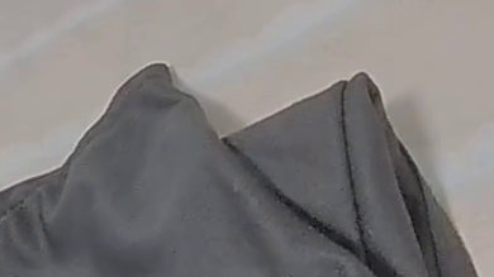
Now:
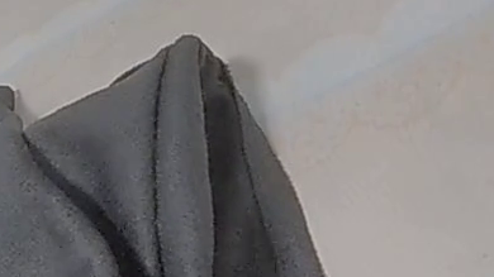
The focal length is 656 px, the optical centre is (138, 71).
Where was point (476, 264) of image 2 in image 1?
out of view
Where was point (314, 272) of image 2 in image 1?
out of view
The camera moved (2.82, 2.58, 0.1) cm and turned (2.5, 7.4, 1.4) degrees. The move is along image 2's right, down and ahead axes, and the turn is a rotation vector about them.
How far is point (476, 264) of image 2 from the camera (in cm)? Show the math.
In image 1: out of view, so can't triangulate
Depth ≈ 12.3 cm
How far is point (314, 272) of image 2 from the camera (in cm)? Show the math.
In image 1: out of view, so can't triangulate
Depth ≈ 14.2 cm
